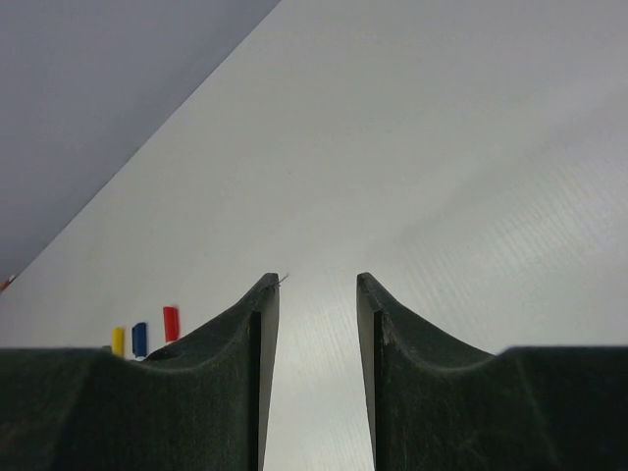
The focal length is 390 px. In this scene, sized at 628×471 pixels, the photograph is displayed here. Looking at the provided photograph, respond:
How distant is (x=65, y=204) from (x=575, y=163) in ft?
2.56

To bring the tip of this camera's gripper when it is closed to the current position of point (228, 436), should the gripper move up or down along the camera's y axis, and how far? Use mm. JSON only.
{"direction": "down", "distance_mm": 19}

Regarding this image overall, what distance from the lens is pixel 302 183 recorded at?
0.36 metres

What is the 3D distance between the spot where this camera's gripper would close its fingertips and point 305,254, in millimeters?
188

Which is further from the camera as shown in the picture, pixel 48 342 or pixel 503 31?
pixel 48 342

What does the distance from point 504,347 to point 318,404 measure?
14.0 centimetres

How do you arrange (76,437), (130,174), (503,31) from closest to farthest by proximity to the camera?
(76,437)
(503,31)
(130,174)

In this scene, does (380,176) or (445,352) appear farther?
(380,176)

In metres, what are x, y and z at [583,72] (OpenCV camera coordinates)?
(0.167, -0.107, 0.242)

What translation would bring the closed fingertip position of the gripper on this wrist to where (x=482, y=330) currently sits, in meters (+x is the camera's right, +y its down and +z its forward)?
(0.101, 0.039, 0.086)

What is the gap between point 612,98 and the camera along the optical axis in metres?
0.23

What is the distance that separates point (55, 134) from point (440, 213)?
596mm

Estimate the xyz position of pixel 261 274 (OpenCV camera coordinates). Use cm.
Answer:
(-5.5, 3.1, 36.2)

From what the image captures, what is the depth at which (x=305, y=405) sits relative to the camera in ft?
0.97

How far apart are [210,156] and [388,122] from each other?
0.798 ft

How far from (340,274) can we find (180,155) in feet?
1.07

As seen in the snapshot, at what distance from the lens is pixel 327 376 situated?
29.1cm

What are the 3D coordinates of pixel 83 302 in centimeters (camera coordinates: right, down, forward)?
(-35.1, 9.2, 56.5)

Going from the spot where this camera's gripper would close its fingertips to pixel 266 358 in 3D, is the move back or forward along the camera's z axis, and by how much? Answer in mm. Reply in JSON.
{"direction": "back", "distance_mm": 44}

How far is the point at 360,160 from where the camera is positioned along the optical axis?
0.33 m

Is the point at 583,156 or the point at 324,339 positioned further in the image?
the point at 324,339

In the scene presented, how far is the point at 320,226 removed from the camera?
0.34 meters

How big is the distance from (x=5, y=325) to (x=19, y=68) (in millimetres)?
511

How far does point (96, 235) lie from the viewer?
60.4 centimetres

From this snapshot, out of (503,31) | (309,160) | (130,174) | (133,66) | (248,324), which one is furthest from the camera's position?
(130,174)

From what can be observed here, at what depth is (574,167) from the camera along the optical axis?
230mm

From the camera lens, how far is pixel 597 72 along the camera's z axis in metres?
0.24
